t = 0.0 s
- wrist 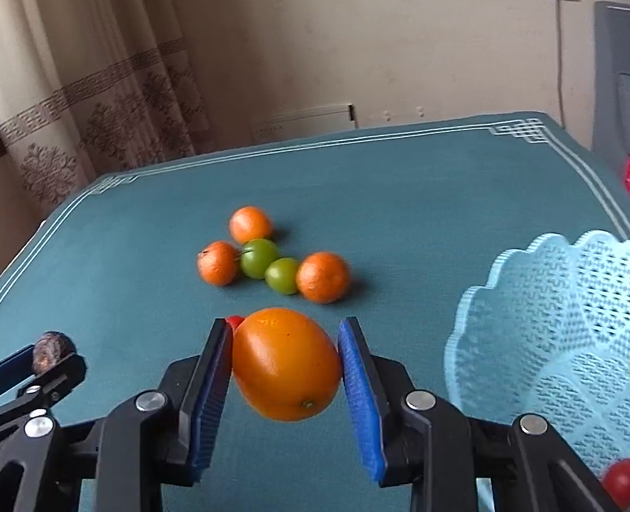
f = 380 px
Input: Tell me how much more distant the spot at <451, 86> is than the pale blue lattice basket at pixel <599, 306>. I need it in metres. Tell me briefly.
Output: 1.124 metres, approximately.
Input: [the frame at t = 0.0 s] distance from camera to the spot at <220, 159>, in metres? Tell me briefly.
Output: I'd say 0.561 metres.
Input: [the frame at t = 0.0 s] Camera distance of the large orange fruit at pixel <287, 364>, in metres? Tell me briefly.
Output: About 0.111 metres from the camera.
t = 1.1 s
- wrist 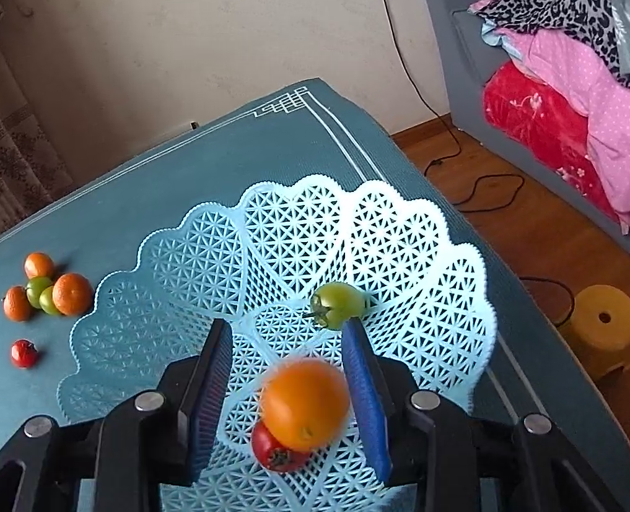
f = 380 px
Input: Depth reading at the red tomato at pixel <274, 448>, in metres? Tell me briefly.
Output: That's 0.147 metres.
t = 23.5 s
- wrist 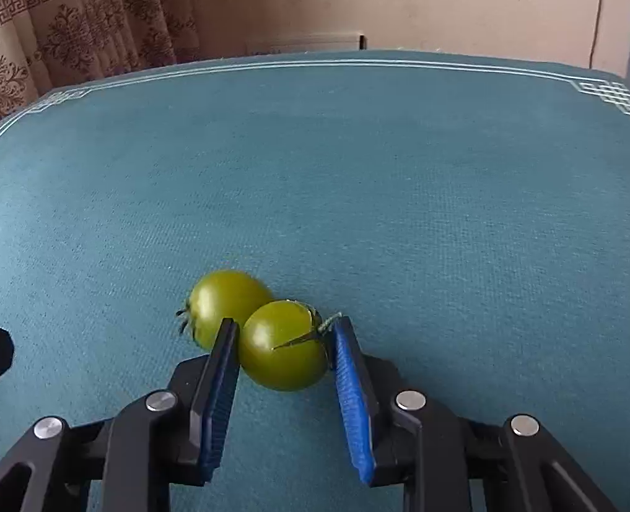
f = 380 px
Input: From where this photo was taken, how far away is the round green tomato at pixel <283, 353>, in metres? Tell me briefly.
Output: About 0.109 metres from the camera.
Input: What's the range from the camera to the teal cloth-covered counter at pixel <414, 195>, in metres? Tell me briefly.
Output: 0.208 metres.
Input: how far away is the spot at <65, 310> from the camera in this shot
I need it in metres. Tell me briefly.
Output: 0.169 metres, roughly.
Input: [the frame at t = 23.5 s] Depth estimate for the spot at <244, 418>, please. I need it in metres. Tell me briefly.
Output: 0.136 metres, roughly.
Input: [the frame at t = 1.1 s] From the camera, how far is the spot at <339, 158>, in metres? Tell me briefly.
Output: It's 0.350 metres away.
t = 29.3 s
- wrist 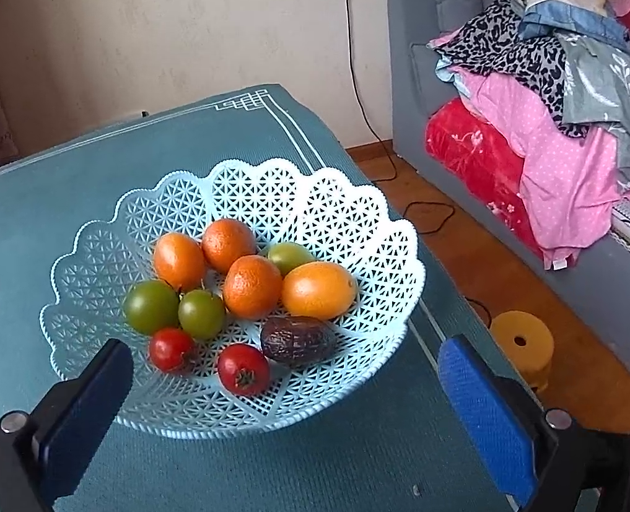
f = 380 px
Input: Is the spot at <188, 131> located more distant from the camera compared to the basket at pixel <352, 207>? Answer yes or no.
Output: Yes.
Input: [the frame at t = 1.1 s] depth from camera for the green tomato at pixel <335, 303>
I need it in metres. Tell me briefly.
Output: I'd say 0.205 metres.
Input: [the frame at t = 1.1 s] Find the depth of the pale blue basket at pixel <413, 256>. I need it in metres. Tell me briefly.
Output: Roughly 0.205 metres from the viewpoint.
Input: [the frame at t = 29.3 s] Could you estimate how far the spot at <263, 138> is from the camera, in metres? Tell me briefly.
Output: Estimated at 0.428 metres.
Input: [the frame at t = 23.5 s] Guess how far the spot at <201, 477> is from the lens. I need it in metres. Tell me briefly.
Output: I'd say 0.066 metres.
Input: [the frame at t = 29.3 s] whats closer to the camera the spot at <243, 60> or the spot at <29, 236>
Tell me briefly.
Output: The spot at <29, 236> sits closer.
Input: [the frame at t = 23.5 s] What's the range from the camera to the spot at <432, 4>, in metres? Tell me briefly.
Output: Approximately 1.039 metres.
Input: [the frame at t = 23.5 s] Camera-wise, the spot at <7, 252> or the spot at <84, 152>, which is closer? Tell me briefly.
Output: The spot at <7, 252>, it seems.
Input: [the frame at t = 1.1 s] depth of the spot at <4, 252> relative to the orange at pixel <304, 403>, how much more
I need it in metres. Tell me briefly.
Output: Estimated 0.336 metres.
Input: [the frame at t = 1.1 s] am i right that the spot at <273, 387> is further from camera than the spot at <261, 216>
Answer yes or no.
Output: No.
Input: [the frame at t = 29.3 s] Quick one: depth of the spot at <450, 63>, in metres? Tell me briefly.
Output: Roughly 1.318 metres from the viewpoint.
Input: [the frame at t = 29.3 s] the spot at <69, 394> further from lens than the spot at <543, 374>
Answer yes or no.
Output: No.
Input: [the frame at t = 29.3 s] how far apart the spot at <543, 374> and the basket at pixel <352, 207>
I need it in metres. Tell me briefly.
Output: Estimated: 0.869 metres.
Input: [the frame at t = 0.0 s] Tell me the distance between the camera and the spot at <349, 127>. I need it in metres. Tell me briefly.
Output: Somewhere near 1.478 metres.
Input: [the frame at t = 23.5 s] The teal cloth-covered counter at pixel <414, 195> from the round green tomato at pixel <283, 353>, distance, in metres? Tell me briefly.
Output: I get 0.134 metres.
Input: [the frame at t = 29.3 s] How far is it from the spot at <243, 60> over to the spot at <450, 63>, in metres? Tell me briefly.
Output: Close to 0.844 metres.
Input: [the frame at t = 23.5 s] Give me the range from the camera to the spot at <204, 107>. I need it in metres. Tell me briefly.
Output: It's 0.298 metres away.
